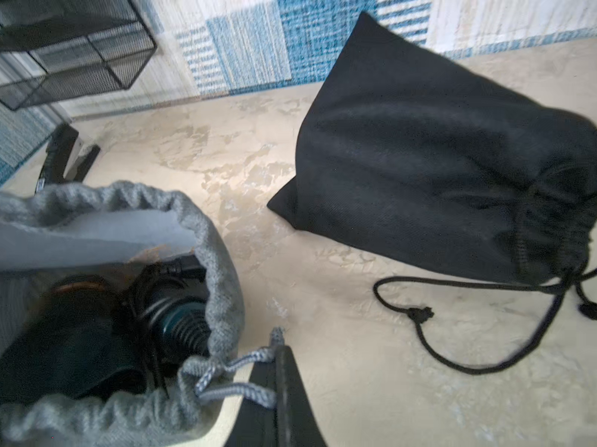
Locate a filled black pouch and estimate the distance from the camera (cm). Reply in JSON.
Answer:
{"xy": [443, 174], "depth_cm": 19.1}

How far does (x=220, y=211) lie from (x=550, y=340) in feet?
0.97

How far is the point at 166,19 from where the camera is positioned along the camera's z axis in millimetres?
416

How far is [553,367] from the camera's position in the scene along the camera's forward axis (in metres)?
0.17

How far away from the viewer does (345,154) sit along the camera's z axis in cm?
21.4

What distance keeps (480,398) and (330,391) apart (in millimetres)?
91

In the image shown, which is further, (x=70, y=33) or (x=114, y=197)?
(x=70, y=33)

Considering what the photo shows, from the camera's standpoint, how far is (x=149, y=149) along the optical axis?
416 millimetres

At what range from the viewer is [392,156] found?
0.664 feet

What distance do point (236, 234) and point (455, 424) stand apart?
0.734 feet

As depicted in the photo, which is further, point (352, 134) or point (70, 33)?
point (70, 33)

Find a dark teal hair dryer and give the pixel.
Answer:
(74, 340)

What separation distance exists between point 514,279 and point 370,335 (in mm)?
95

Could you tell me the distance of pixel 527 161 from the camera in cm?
16.1

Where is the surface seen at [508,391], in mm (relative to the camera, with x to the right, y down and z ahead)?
(127, 96, 168)

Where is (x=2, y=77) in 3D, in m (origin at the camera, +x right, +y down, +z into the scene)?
(-0.667, -0.307, 0.497)

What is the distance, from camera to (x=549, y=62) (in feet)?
1.07

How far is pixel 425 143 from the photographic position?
19.1cm

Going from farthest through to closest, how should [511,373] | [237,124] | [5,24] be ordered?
[5,24] > [237,124] > [511,373]
